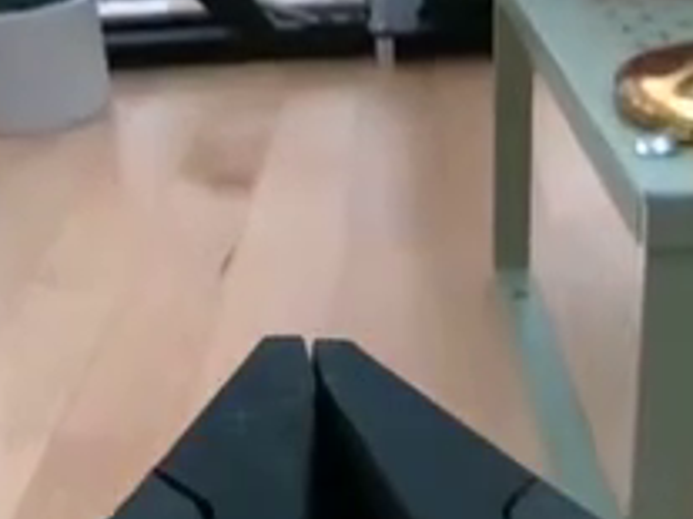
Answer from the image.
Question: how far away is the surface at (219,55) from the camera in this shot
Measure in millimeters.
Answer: approx. 744mm

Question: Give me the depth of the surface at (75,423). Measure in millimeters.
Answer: approx. 390mm

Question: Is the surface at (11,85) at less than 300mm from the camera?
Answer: no

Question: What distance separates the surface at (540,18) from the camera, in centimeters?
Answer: approx. 33.2cm

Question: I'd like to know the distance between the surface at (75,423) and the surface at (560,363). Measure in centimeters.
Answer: approx. 17.8cm

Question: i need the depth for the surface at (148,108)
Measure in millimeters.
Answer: approx. 676mm

